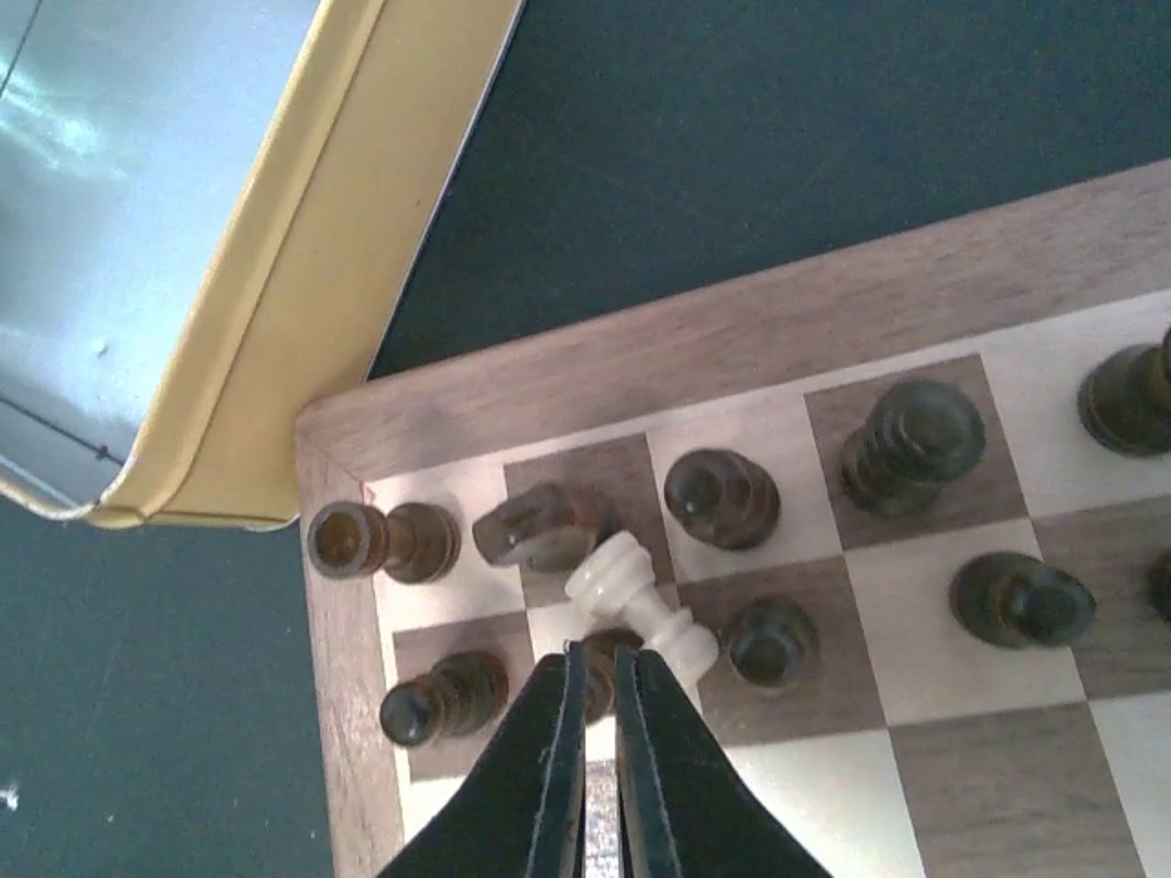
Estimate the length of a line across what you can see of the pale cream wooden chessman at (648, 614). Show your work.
Real size ~ 2.9 cm
Edges: (590, 556), (705, 671)
Apparent size = sqrt((705 - 590)**2 + (671 - 556)**2) = 163 px
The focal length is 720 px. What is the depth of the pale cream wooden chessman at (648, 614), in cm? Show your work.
Distance = focal length * real size / apparent size = 720 * 2.9 / 163 = 12.8 cm
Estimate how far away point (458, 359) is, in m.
0.157
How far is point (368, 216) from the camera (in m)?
0.169
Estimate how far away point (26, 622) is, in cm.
21.5
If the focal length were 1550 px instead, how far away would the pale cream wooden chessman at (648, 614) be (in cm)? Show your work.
Distance = focal length * real size / apparent size = 1550 * 2.9 / 163 = 27.6 cm
